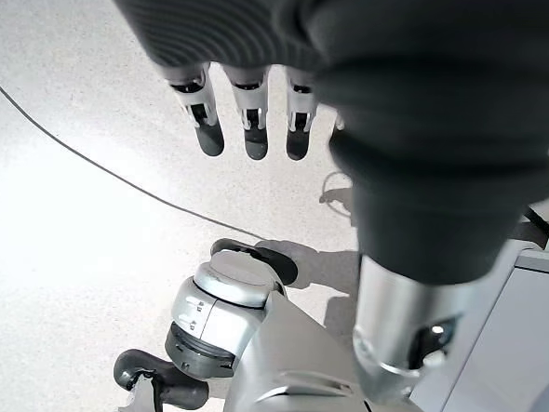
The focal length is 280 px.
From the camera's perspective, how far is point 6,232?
53.9 cm

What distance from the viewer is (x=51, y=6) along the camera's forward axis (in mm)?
595

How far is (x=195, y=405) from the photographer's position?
536 millimetres

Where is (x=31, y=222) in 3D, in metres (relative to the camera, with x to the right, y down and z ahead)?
(-0.465, 0.034, 0.546)

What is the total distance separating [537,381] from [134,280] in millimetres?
688

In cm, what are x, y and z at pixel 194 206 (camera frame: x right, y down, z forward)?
(-16.9, 0.2, 60.0)

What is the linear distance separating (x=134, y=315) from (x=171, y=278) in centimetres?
10.1

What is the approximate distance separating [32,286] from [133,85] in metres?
0.441

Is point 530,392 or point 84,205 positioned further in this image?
point 84,205

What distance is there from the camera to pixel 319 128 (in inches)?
26.83

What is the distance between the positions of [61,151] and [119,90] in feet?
0.534

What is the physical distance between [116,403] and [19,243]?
0.362m

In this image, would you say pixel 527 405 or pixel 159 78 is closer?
pixel 527 405

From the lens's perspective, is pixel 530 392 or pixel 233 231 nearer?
pixel 530 392

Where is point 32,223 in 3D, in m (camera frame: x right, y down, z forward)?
(-0.464, 0.035, 0.546)

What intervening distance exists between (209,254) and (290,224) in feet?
0.623

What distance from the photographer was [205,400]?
547mm

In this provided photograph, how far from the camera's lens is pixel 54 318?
21.10 inches

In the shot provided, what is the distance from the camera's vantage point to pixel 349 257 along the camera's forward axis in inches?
25.82

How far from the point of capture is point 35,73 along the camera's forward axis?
0.578 metres

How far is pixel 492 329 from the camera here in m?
0.494
